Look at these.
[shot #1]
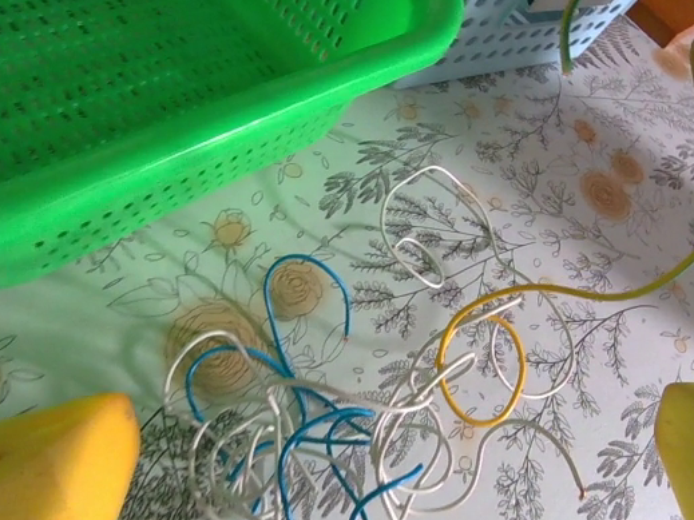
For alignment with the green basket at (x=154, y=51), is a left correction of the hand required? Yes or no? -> Yes.
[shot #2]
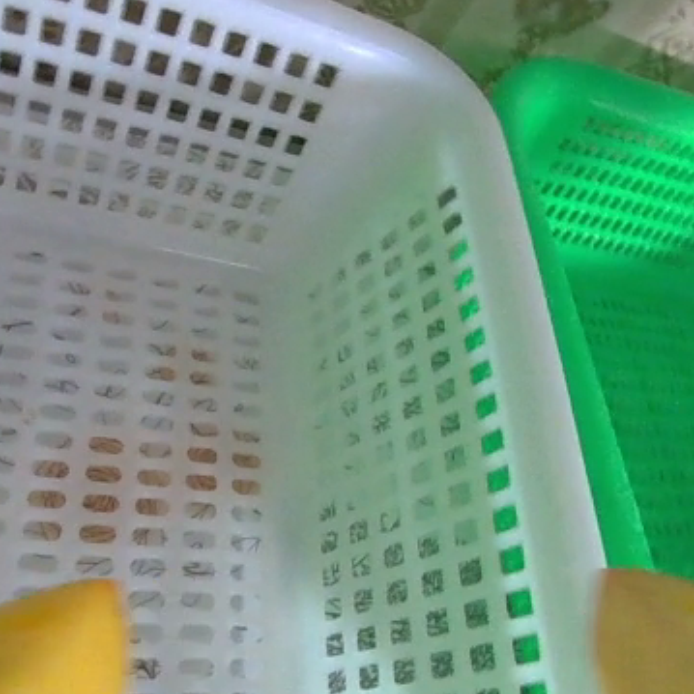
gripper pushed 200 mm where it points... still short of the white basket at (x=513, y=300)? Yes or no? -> No.
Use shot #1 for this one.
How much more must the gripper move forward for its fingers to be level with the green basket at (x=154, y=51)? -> 211 mm.
